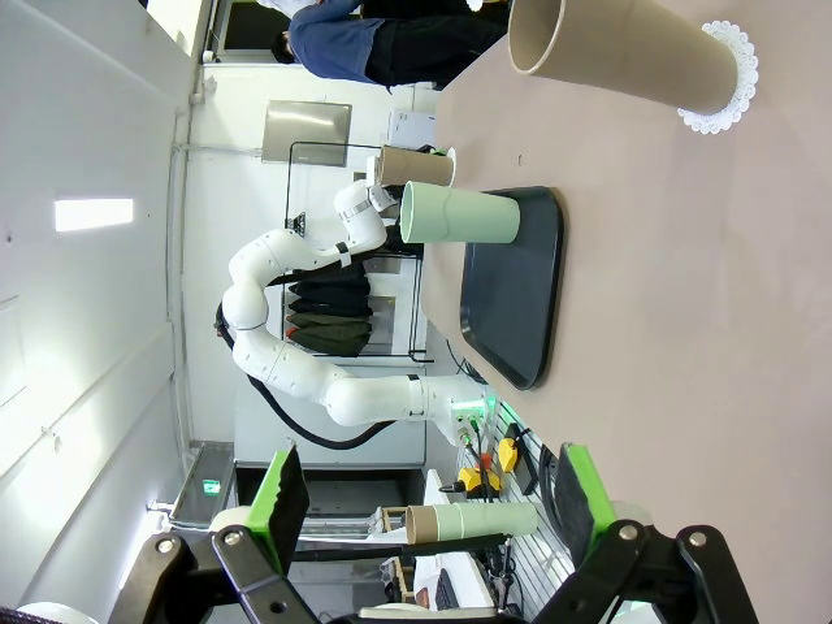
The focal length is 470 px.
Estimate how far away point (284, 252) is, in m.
1.03
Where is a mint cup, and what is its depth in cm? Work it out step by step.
Position in the image: (437, 213)
Endpoints: (460, 190), (460, 241)
Span in pixels = 241 - 190 = 51 px
Actual span ~ 7.0 cm
Depth = focal length * actual span / span in pixels = 470 * 7.0 / 51 = 64.5 cm
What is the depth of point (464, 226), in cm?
62.7
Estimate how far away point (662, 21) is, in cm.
22.6
